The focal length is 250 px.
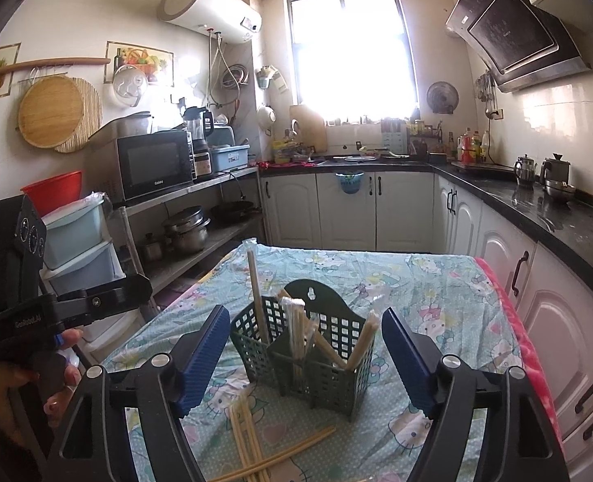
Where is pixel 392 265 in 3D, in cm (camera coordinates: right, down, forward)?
(25.0, 6.3, 61.8)

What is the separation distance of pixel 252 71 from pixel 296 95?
0.495m

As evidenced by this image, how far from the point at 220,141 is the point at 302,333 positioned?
68.11 inches

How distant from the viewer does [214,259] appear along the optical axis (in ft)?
4.763

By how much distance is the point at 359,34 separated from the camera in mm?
1692

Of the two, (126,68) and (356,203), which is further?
(356,203)

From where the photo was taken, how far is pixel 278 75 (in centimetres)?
194.6

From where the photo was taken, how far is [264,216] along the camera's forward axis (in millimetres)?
1895

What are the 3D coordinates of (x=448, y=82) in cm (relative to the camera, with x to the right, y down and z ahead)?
(126.9, -136.5, 152.2)

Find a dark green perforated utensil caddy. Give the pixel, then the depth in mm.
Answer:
(312, 356), 257 mm

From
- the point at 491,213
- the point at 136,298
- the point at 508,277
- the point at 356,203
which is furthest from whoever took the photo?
the point at 356,203

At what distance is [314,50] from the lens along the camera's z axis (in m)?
1.880

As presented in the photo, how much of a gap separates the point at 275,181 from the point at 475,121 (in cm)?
177.7

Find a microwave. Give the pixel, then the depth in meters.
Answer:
(153, 166), 0.908 meters

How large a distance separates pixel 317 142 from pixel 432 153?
989 millimetres

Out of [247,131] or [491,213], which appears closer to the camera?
[491,213]

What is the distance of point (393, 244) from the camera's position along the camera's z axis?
1717mm

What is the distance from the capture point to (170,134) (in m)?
0.954

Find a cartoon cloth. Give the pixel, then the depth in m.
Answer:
(438, 288), 0.487 m

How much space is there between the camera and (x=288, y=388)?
303 mm
